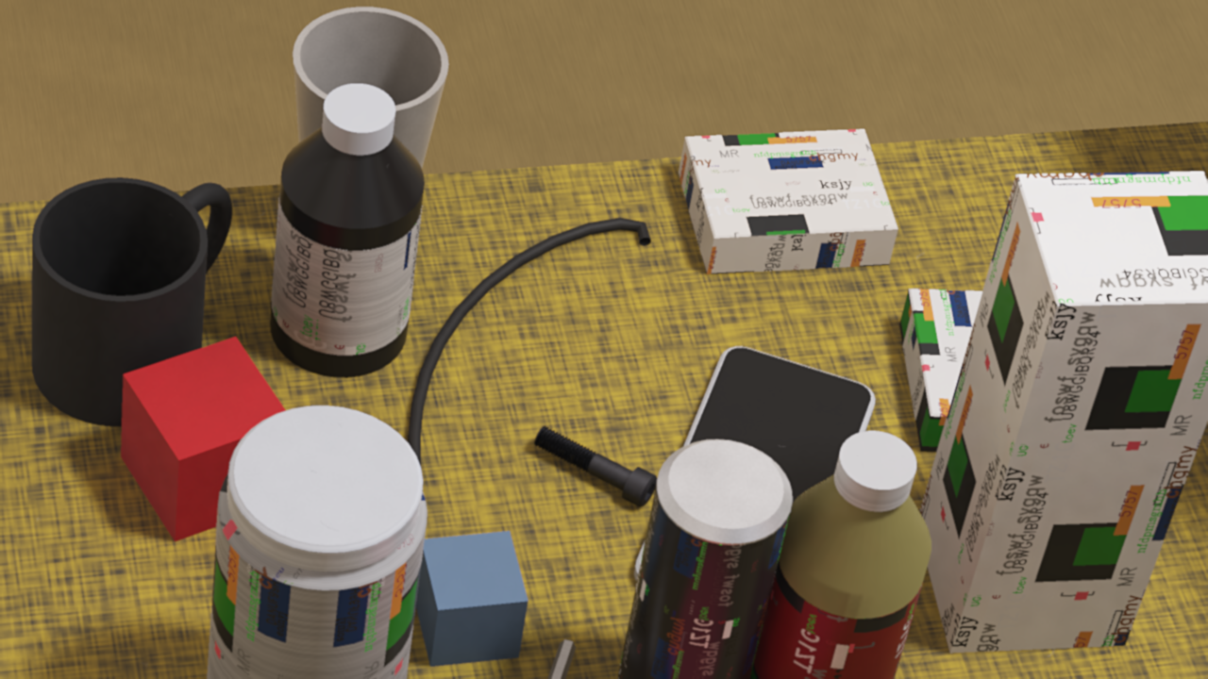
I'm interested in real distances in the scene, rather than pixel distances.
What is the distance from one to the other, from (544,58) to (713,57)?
0.13m

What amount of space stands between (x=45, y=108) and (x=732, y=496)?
4.321ft

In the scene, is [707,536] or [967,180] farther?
[967,180]

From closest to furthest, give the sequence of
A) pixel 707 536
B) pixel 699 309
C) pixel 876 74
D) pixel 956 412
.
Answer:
1. pixel 707 536
2. pixel 956 412
3. pixel 699 309
4. pixel 876 74

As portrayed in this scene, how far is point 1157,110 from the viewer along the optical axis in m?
2.72

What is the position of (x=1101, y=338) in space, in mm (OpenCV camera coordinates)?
(191, -1, 1358)

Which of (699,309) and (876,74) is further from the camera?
(876,74)

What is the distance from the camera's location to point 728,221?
5.323 ft

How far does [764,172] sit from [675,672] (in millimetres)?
321

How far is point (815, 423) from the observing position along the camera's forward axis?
156.6cm

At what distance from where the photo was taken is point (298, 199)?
1.50 metres

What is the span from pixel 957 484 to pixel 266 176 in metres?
1.16

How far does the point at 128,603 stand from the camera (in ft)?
4.79

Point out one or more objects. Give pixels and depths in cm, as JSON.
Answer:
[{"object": "cube", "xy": [191, 429], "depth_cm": 146.0}, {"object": "bolt", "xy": [599, 466], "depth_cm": 152.9}]

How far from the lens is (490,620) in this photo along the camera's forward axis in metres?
1.44

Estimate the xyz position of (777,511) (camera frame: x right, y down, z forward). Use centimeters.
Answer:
(6.7, 6.6, 136.0)

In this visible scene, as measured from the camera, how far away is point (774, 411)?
1568 mm

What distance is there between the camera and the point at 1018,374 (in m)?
1.39
